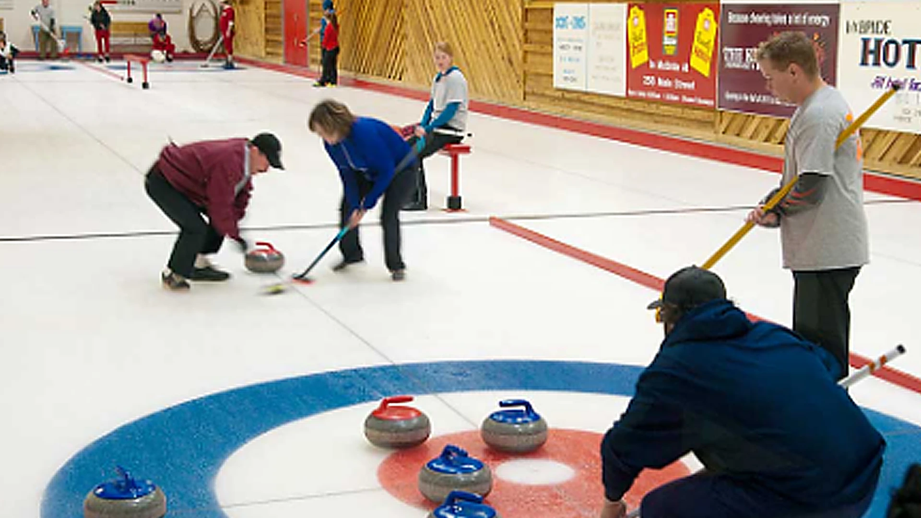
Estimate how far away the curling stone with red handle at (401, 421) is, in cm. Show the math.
Edges: (363, 425), (431, 425)
Actual span ≈ 26.6 cm
Span in pixels = 431 − 363 = 68 px
Focal length ≈ 1270 px
Distance = focal length × actual span ÷ span in pixels = 1270 × 26.6 ÷ 68 = 496.8 cm
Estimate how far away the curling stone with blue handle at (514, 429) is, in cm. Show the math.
Edges: (480, 427), (548, 427)
Actual span ≈ 26.4 cm
Span in pixels = 548 − 480 = 68 px
Distance = focal length × actual span ÷ span in pixels = 1270 × 26.4 ÷ 68 = 493.1 cm
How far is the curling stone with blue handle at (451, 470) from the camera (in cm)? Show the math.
Edges: (418, 478), (493, 478)
Actual span ≈ 25.8 cm
Span in pixels = 493 − 418 = 75 px
Distance = focal length × actual span ÷ span in pixels = 1270 × 25.8 ÷ 75 = 436.9 cm
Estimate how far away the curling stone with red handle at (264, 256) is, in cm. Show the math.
Edges: (244, 258), (284, 258)
Actual span ≈ 26.4 cm
Span in pixels = 284 − 244 = 40 px
Distance = focal length × actual span ÷ span in pixels = 1270 × 26.4 ÷ 40 = 838.2 cm
